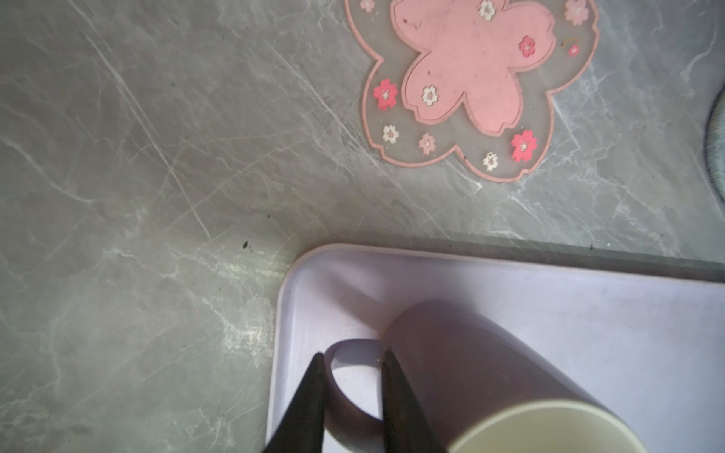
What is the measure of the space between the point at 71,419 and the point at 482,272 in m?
0.271

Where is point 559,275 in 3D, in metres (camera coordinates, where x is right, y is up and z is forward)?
(0.135, -0.033, 0.167)

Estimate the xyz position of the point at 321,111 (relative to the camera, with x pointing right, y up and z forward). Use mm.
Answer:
(-19, 61, 150)

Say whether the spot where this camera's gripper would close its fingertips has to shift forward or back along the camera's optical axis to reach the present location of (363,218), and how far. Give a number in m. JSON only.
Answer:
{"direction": "forward", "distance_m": 0.064}

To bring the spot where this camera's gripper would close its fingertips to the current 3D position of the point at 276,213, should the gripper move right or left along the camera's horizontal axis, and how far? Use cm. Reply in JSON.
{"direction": "left", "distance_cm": 4.6}

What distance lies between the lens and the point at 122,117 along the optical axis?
0.143 meters

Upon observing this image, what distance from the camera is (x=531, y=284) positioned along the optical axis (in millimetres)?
167

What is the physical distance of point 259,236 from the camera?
154 millimetres

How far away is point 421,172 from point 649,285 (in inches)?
6.83

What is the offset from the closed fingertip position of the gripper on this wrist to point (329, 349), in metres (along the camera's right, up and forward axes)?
(-0.014, -0.023, 0.064)

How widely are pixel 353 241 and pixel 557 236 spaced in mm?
135

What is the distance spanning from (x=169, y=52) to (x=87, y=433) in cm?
22.2

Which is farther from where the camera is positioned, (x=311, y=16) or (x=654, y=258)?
(x=654, y=258)

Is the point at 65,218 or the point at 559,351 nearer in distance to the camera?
the point at 65,218

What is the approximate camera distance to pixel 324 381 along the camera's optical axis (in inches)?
3.23

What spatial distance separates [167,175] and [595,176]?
0.267 meters

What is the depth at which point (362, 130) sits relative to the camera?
15.3 cm

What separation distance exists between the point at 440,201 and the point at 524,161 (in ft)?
0.192

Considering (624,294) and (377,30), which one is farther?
(624,294)

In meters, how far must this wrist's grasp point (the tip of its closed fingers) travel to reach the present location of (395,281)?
0.072

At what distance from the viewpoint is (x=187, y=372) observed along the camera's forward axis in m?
0.159

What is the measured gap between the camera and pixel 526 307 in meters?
0.168

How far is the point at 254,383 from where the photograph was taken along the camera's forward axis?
0.163 metres

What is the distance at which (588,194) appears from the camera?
167 millimetres

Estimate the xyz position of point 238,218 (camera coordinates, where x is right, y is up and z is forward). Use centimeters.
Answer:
(-6.9, 0.2, 15.3)
